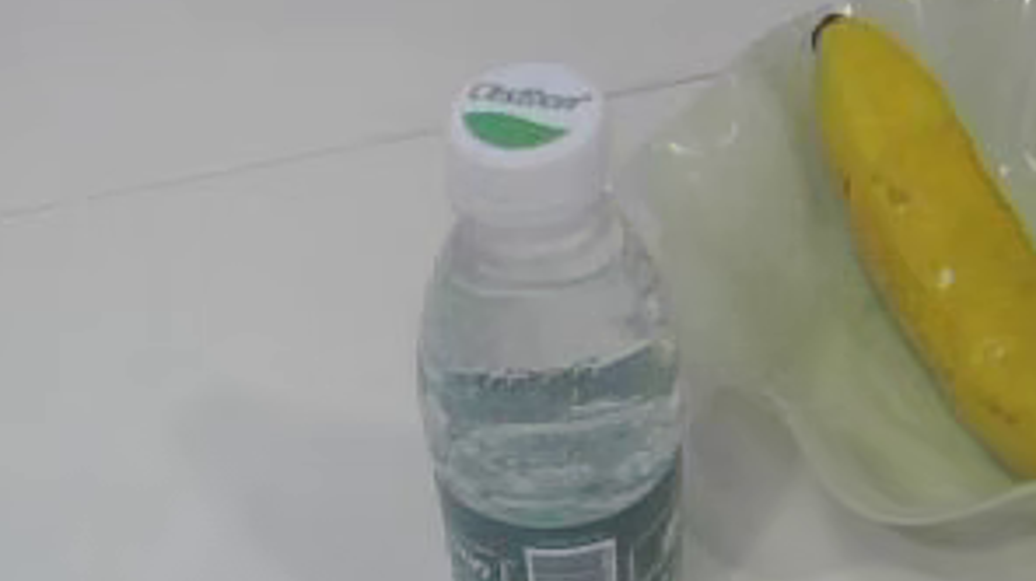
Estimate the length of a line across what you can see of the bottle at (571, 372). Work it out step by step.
Actual span ≈ 5.6 cm
Edges: (417, 388), (678, 362)
Apparent span = sqrt((678 - 417)^2 + (388 - 362)^2) = 262 px
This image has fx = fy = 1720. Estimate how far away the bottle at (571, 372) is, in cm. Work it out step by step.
Depth = focal length * actual span / apparent span = 1720 * 5.6 / 262 = 36.8 cm
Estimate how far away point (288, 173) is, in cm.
59.3
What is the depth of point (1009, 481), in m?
0.461
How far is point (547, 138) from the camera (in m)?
0.319
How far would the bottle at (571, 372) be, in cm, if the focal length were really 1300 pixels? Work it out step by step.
Depth = focal length * actual span / apparent span = 1300 * 5.6 / 262 = 27.8 cm
